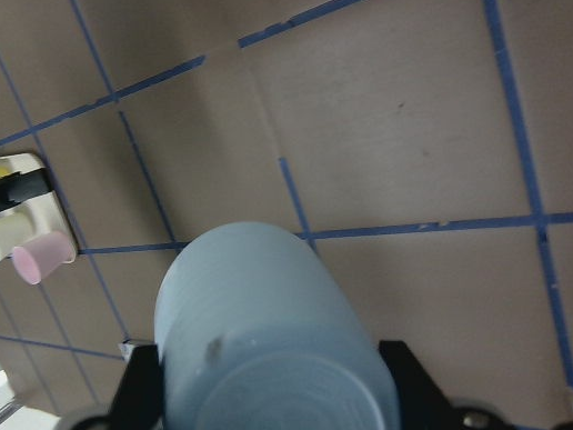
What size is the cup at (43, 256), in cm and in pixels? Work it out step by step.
Actual size ≈ 11.0 cm
Opposite edges: (16, 270), (73, 242)
Size in the image = √((73 - 16)² + (270 - 242)²) = 64 px
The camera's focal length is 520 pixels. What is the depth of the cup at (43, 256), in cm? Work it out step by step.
Distance = focal length · actual size / size in the image = 520 · 11.0 / 64 = 89.4 cm
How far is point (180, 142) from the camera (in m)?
0.695
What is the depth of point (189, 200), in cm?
73.5
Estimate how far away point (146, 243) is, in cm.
84.0
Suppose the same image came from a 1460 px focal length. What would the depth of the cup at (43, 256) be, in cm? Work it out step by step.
Distance = focal length · actual size / size in the image = 1460 · 11.0 / 64 = 250.9 cm
